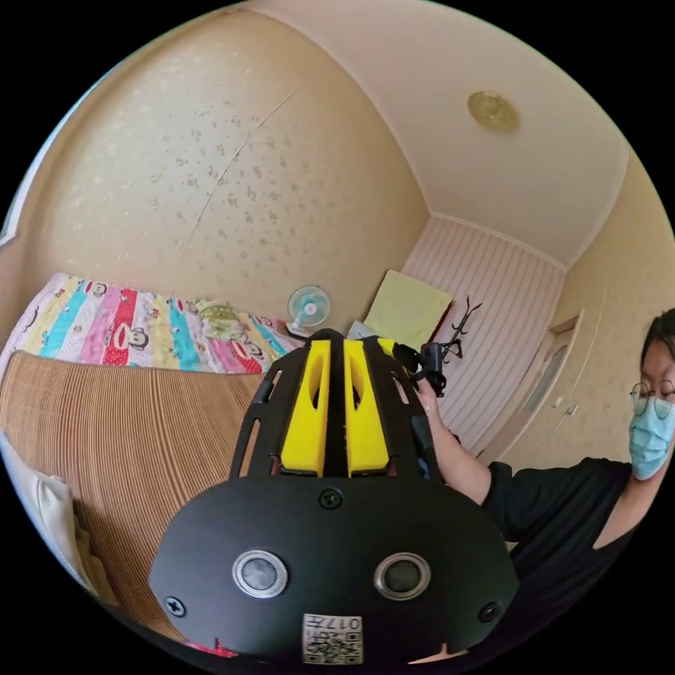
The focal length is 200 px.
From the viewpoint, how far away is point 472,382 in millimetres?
2106

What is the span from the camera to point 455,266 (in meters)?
2.364

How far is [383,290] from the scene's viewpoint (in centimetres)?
254.9

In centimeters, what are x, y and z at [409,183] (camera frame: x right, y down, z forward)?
(88.0, -204.3, 194.7)

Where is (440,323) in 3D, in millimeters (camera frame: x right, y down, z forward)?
(1236, -252, 2268)

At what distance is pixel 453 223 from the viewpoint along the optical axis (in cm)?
241.3

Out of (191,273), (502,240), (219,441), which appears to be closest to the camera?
(219,441)

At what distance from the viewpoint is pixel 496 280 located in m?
2.064

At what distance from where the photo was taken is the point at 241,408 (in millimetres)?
656

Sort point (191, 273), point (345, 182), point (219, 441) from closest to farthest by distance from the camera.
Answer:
point (219, 441), point (191, 273), point (345, 182)

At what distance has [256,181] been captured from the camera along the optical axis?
101.2 cm

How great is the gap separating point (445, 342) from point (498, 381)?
2.794 ft

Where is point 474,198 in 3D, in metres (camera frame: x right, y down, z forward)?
(1.686, -1.815, 1.735)

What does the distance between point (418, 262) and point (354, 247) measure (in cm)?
124.6

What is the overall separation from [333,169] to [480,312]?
2.295m

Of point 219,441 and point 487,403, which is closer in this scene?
point 219,441

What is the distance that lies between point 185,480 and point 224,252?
52.17 inches

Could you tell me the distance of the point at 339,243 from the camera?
1813 mm

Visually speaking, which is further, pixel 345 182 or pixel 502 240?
pixel 502 240

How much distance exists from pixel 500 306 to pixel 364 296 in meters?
1.798

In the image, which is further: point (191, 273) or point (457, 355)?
point (457, 355)

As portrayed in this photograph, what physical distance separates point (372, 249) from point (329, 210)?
793 millimetres

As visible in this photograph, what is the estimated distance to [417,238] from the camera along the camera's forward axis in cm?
267.0
